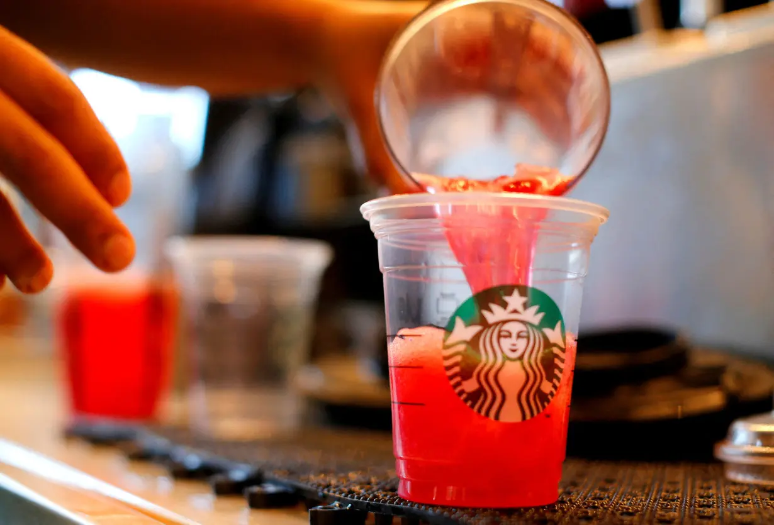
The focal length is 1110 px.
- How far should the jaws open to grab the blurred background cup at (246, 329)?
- ~3.3 inches
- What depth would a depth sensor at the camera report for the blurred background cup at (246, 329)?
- ~30.0 inches
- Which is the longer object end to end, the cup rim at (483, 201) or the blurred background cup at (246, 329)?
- the blurred background cup
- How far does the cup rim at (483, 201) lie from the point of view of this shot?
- ~16.2 inches
